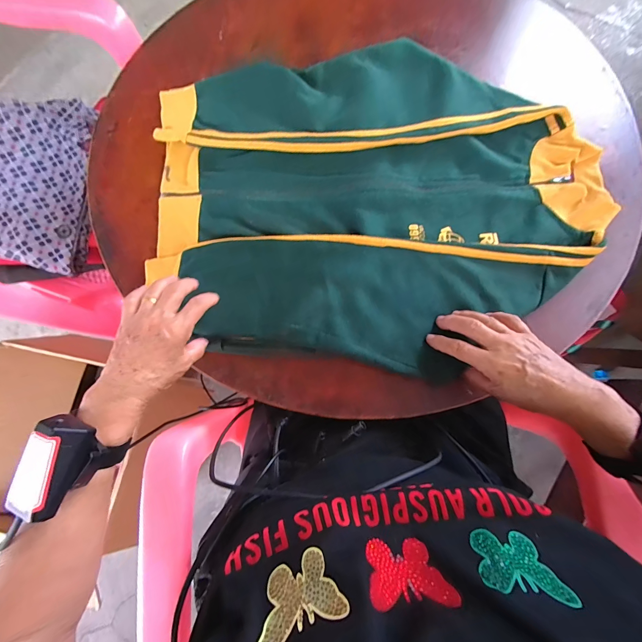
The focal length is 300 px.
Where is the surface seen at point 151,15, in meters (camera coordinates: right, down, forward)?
(-0.690, -1.228, 1.225)

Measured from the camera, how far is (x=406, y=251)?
404 millimetres

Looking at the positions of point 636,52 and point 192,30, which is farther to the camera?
point 636,52

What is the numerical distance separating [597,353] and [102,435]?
1.021 metres

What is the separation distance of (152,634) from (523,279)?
573 millimetres

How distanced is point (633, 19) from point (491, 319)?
1.584 metres

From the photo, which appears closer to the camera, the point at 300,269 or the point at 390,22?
the point at 300,269

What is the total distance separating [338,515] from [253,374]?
20.1 centimetres

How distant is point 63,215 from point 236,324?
1.286ft

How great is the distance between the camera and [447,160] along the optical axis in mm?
444

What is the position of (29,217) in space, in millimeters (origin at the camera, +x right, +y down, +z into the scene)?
(-482, -169, 480)

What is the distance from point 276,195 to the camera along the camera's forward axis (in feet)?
1.406

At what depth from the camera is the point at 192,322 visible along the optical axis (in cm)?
31.8

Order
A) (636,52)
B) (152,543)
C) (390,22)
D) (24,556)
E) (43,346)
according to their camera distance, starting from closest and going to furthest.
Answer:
(24,556) → (152,543) → (390,22) → (43,346) → (636,52)

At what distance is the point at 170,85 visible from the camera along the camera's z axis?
0.482 metres

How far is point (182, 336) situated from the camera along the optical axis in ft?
1.003

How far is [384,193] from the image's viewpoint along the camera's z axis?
1.401 feet

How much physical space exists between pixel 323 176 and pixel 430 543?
428mm

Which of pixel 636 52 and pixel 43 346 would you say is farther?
pixel 636 52

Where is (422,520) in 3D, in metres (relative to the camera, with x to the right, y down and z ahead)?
(0.075, 0.150, 0.222)

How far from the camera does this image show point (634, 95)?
1.075 m

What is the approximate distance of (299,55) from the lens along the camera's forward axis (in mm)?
496

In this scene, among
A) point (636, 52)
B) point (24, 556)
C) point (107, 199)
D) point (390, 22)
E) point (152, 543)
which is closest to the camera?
point (24, 556)
